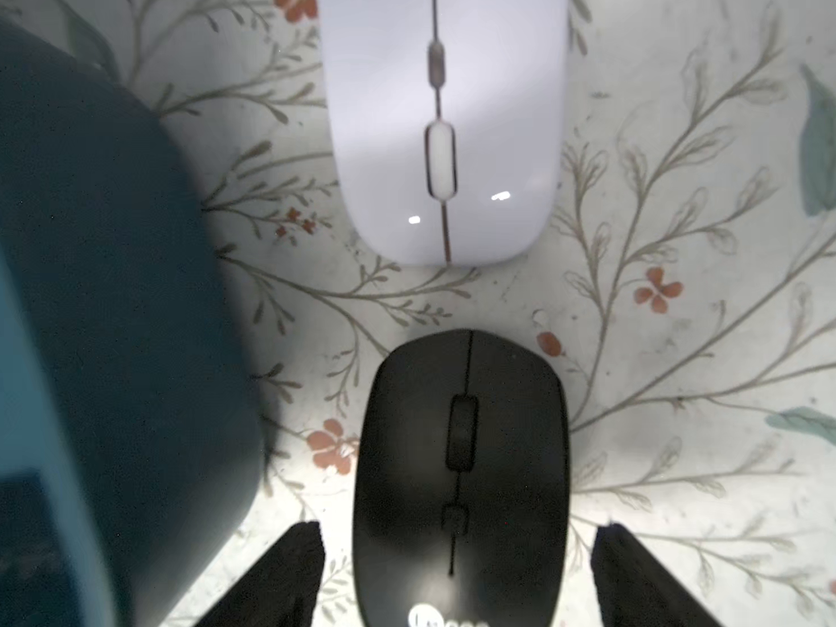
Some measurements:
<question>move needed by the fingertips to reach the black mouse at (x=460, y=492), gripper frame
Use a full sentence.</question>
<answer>My fingers reach the black mouse at (x=460, y=492) once I move 1 mm to the left, 8 mm up and 8 mm forward.</answer>
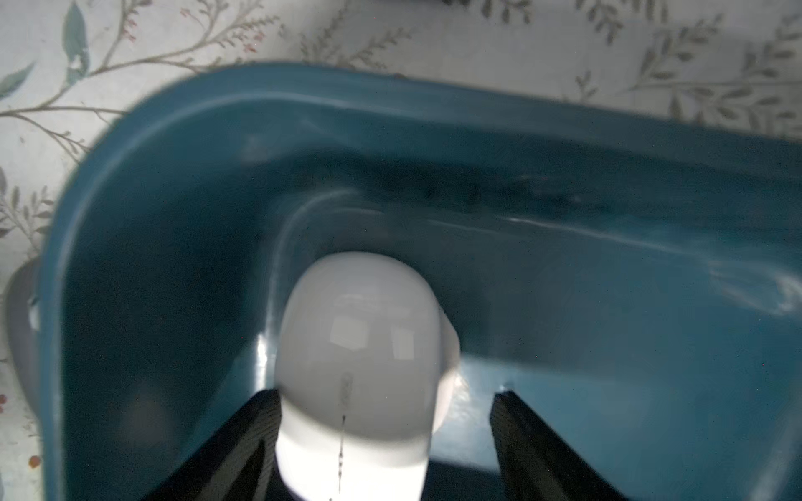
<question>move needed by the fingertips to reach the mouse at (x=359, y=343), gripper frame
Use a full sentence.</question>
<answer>My fingers reach the mouse at (x=359, y=343) once I move 10 mm to the left, 23 mm up and 3 mm forward.</answer>
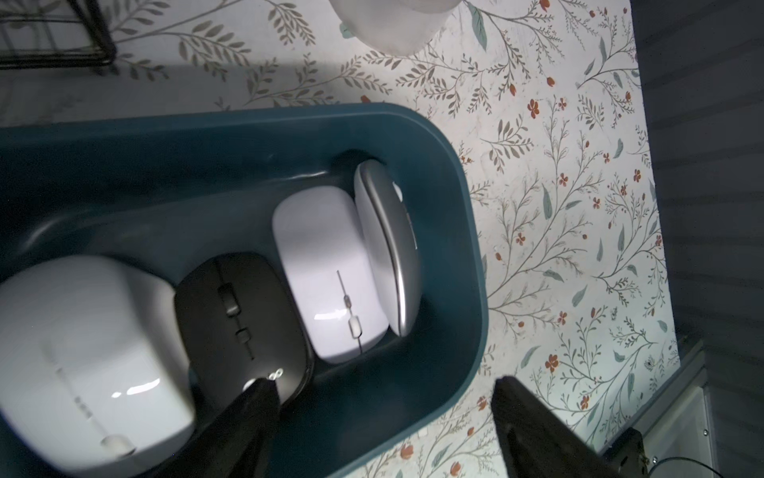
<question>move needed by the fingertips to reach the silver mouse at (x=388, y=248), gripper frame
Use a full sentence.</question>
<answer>My fingers reach the silver mouse at (x=388, y=248) once I move 4 mm to the right, 13 mm up and 74 mm forward.</answer>
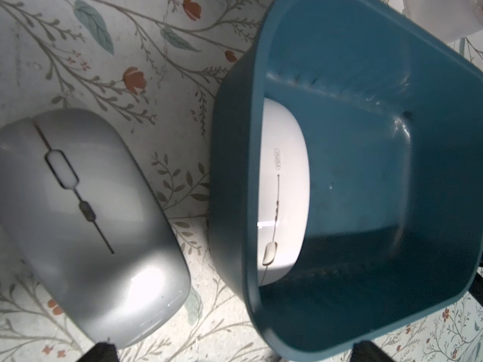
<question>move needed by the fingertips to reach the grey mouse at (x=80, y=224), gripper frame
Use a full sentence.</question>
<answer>My fingers reach the grey mouse at (x=80, y=224) once I move 61 mm to the left, 37 mm up and 28 mm forward.</answer>
